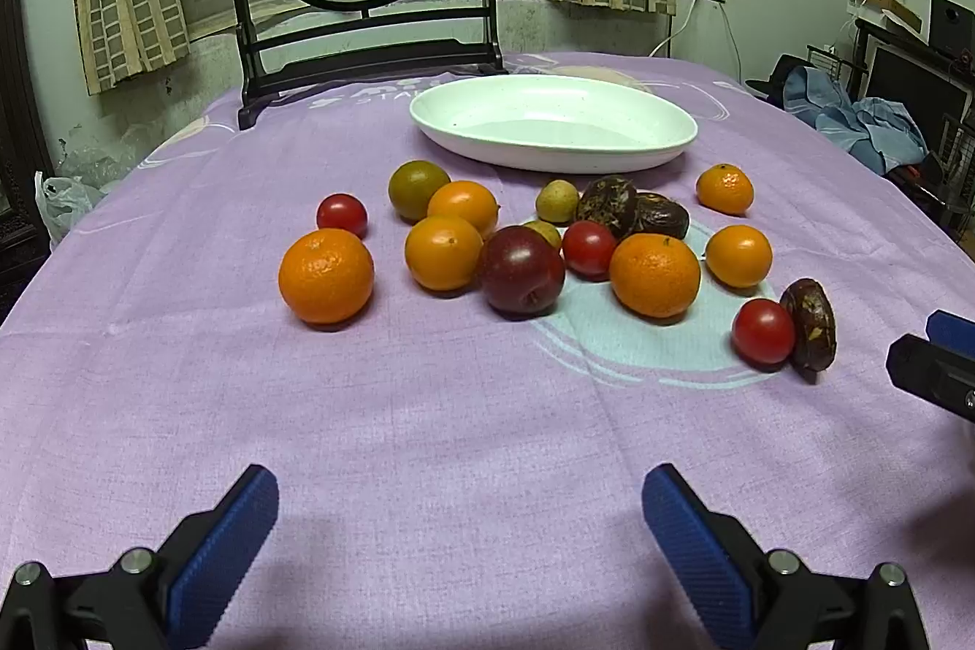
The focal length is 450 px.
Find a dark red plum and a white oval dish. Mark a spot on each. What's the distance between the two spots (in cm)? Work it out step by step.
Dark red plum: pixel (521, 269), depth ≈ 18.2 cm
White oval dish: pixel (553, 156), depth ≈ 26.7 cm
Gap across the image ≈ 9.5 cm
Depth gap = 26.7 - 18.2 = 8.5 cm
Distance = sqrt(gap across the image^2 + depth gap^2) = sqrt(9.5^2 + 8.5^2) = 12.7 cm
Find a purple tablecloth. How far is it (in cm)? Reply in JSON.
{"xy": [459, 402], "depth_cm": 16.8}
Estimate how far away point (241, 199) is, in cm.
30.8
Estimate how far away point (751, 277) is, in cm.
19.8
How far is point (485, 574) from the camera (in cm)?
12.0
